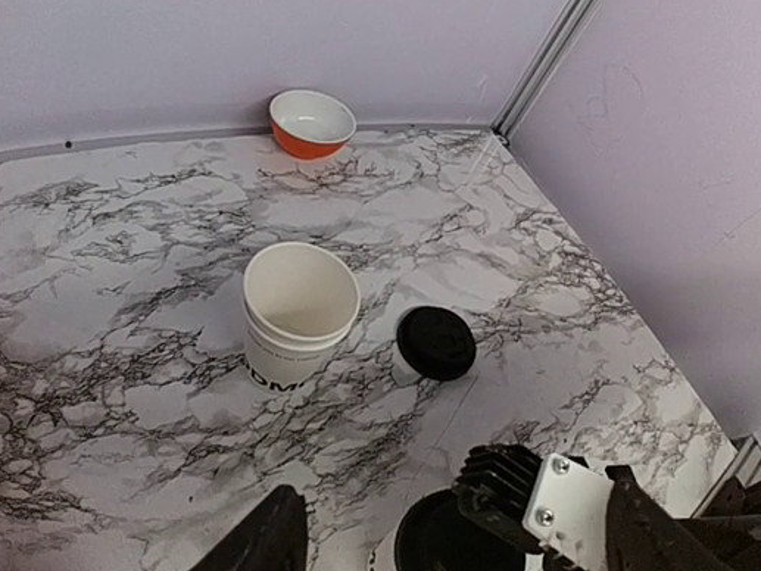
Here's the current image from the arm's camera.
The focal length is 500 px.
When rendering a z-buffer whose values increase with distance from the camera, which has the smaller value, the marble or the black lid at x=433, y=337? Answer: the marble
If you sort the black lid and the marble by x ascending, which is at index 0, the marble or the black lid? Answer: the marble
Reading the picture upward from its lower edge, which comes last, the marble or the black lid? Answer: the black lid
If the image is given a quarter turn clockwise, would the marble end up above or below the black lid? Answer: above
